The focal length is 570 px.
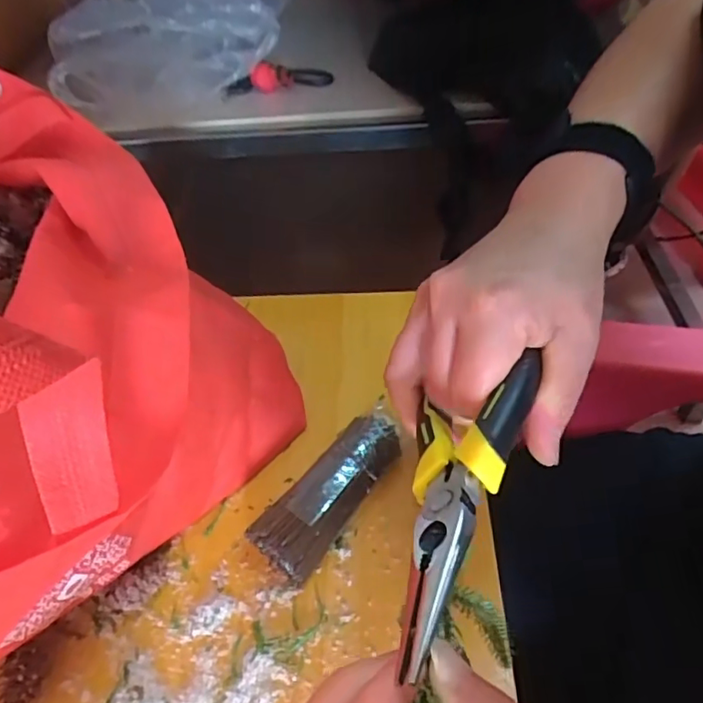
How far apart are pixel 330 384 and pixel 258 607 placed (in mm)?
393

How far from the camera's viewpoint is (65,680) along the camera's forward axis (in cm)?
28.6

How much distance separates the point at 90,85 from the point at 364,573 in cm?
61.2

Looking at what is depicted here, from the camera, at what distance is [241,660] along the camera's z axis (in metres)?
0.286

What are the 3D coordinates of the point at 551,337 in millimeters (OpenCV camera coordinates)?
(79, -6, 221)

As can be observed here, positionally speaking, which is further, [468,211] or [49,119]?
[468,211]

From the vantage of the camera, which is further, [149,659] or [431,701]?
[149,659]

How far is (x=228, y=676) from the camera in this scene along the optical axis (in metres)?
0.282

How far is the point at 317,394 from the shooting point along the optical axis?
2.259ft

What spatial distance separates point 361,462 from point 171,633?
5.35 inches

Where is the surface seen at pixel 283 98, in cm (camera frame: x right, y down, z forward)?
(-8.0, -29.6, 66.9)

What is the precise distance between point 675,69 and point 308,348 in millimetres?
445

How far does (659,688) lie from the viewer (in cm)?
34.5

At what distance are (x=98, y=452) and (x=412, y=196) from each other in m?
0.515

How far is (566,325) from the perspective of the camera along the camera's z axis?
221mm

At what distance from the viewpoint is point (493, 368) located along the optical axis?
0.212 m

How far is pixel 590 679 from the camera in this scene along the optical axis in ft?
1.161

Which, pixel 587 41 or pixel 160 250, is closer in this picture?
pixel 160 250

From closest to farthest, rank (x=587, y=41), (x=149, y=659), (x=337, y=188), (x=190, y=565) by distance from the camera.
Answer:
(x=149, y=659) < (x=190, y=565) < (x=337, y=188) < (x=587, y=41)

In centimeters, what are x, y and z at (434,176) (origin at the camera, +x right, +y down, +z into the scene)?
(9.0, -18.9, 61.4)

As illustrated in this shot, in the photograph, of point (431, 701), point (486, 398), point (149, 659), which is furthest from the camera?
point (149, 659)

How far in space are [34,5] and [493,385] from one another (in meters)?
1.081

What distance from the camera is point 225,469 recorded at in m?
0.340
